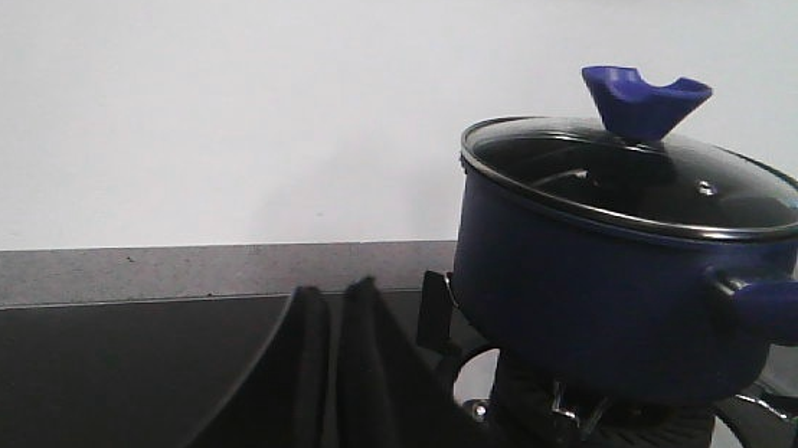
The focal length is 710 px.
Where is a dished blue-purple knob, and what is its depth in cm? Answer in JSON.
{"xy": [640, 110], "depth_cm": 34.4}
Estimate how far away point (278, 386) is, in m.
0.082
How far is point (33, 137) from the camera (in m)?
0.524
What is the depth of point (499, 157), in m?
0.358
